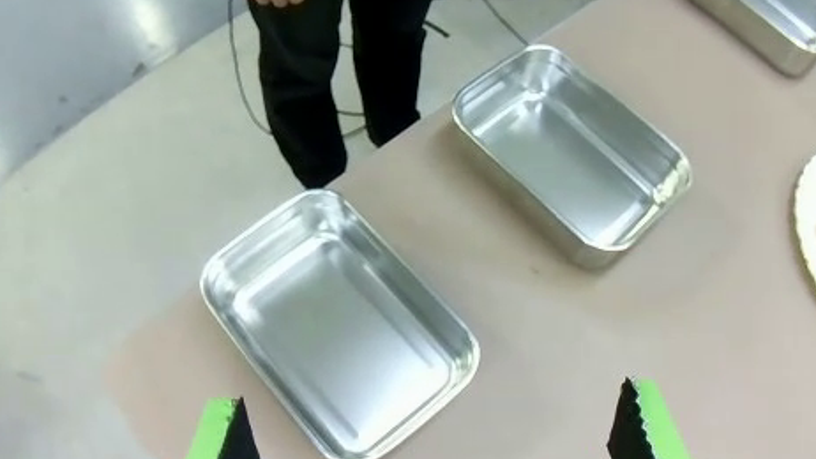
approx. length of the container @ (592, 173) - 19 centimeters
